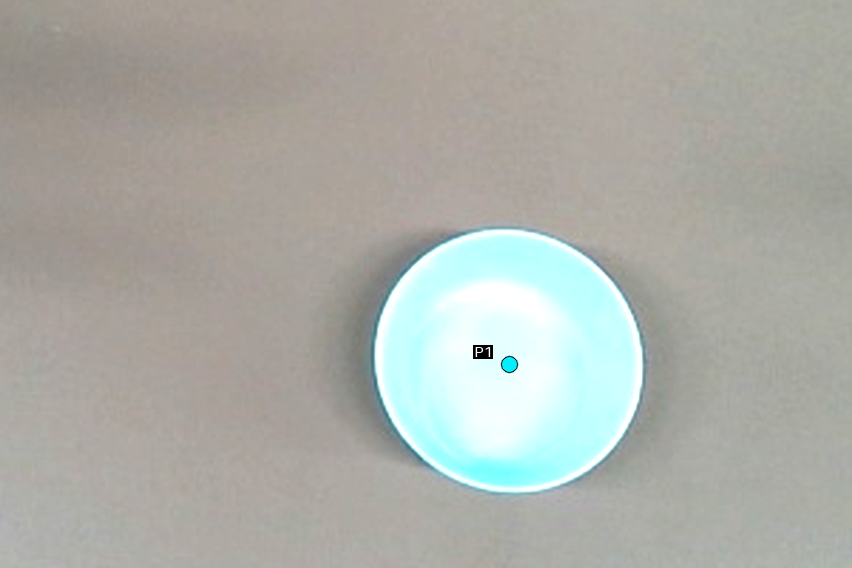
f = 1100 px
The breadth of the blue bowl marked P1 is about 12.1 cm.
